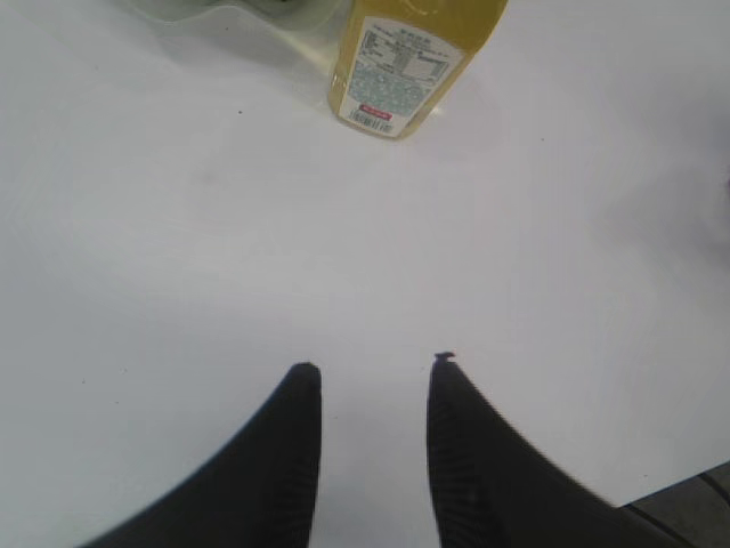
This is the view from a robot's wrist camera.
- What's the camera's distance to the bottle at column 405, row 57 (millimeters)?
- 240 millimeters
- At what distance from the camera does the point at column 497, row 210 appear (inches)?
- 13.9 inches
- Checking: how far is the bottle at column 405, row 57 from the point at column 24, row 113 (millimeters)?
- 213 millimeters
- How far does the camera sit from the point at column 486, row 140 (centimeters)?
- 35.5 centimeters
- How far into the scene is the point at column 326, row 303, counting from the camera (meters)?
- 0.328 meters
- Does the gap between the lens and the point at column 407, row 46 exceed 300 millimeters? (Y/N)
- N
